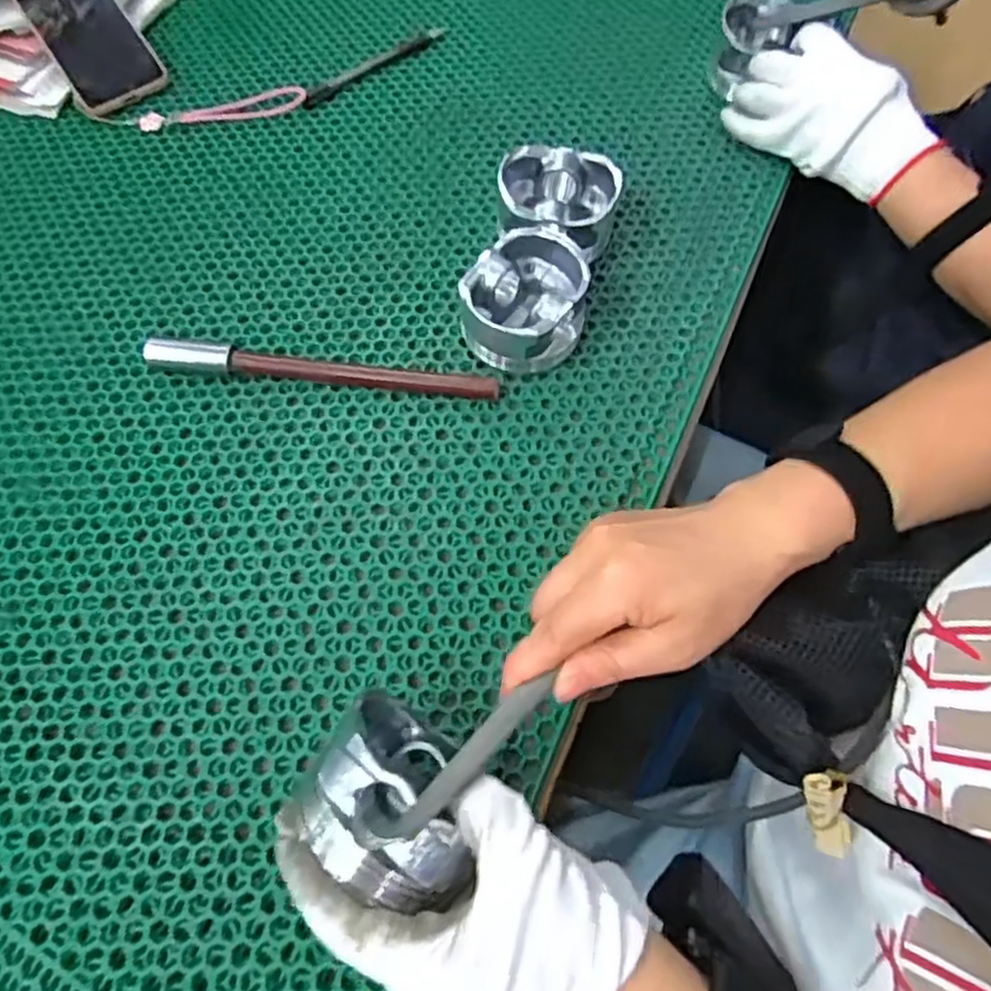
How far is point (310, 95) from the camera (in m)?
0.621
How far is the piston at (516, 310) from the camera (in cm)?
48.3
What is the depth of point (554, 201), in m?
0.491
